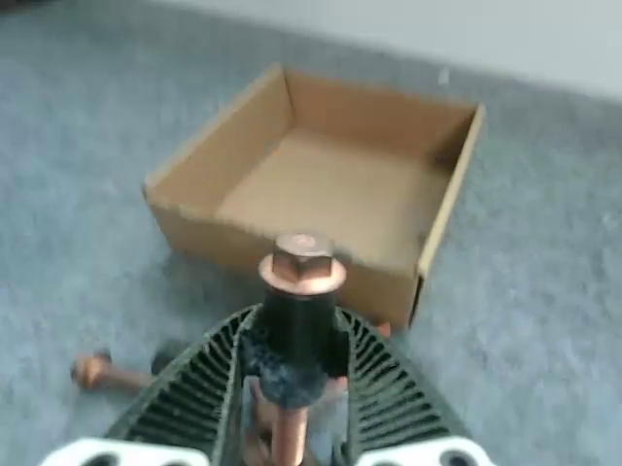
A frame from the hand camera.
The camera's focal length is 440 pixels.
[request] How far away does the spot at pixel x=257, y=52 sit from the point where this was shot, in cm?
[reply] 47 centimetres
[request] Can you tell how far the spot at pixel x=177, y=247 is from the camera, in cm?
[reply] 26 centimetres
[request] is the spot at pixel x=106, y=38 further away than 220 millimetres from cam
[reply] yes
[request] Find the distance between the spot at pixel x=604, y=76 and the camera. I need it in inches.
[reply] 15 inches
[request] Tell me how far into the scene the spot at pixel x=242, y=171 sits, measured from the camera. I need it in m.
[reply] 0.30 metres
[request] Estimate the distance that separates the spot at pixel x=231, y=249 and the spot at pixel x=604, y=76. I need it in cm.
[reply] 35 centimetres
